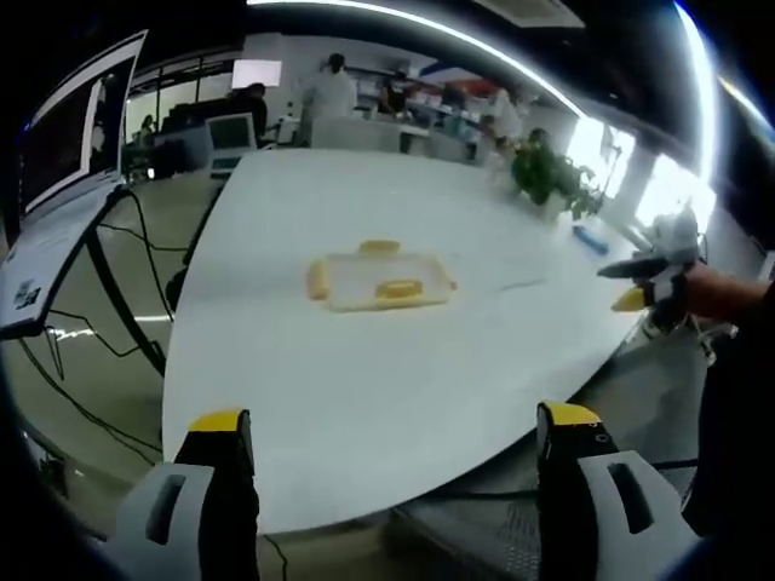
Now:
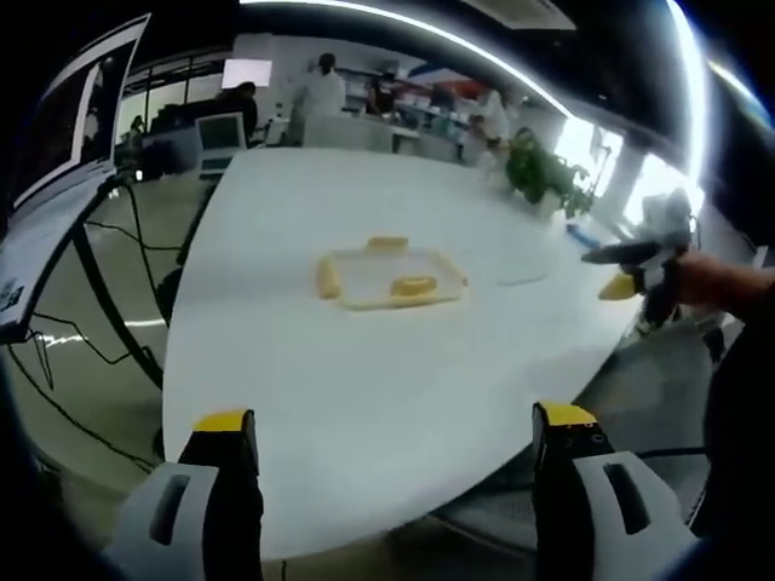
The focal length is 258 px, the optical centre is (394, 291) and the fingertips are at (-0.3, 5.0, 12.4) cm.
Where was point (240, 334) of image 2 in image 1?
[235, 332]
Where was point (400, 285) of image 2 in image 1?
[385, 287]
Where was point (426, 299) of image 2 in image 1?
[412, 302]
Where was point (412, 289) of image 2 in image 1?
[398, 292]
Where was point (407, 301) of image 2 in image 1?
[392, 304]
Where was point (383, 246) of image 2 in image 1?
[376, 249]
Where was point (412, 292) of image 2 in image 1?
[398, 294]
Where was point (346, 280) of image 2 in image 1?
[336, 282]
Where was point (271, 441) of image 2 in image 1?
[267, 441]
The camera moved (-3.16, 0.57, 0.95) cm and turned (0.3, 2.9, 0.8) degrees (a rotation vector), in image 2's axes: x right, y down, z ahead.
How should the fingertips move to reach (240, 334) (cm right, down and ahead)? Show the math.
In image 1: (235, 332)
Lens distortion: too large to triangulate
Depth by eye ≈ 22.4 cm
Right of the camera ≈ -15.6 cm
Down from the camera ≈ 4.4 cm
From the fingertips = (right, down, depth) − fingertips = (-15.6, 4.4, 22.4) − (-0.3, 5.0, 12.4) = (-15.3, -0.6, 10.0) cm
Is that point where the fingertips would close? no
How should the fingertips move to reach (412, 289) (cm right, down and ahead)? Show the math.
In image 1: (398, 292)
Lens distortion: small
Corrected for the turn = (398, 292) rotated by (-0.3, -2.9, -0.8) degrees = (385, 293)
Shift in x = 385 − 412 = -27 px
Pixels from centre = 385 − 394 = -9 px
Depth = (focal length × move right − pixels from centre × move ahead) / shift = (258 × (-3.16) − (-9) × 0.95) / (-27) = (-815.28 − (-8.55)) / (-27) = -806.73 / (-27) = 29.9 cm
Right of the camera ≈ 2.0 cm
Down from the camera ≈ -0.1 cm
From the fingertips = (right, down, depth) − fingertips = (2.0, -0.1, 29.9) − (-0.3, 5.0, 12.4) = (2.3, -5.1, 17.5) cm
Is that point where the fingertips would close? no
